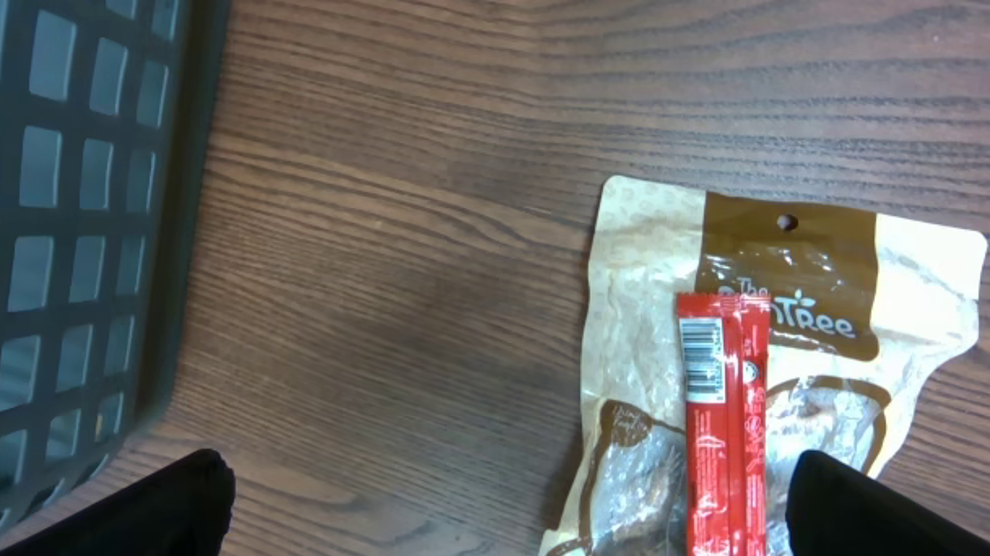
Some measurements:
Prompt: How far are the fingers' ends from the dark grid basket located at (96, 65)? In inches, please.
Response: 8.0 inches away.

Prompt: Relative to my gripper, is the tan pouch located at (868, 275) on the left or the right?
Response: Right!

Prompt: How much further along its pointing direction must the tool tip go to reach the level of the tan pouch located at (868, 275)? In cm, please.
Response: That'd be 12.2 centimeters.

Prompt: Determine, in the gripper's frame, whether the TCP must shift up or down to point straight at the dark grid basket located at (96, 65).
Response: It's up.

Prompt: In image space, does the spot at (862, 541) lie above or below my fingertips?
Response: In the picture, the spot at (862, 541) is below the fingertips.

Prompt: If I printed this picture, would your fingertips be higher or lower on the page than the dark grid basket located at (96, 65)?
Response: In the picture, the fingertips appear lower than the dark grid basket located at (96, 65).

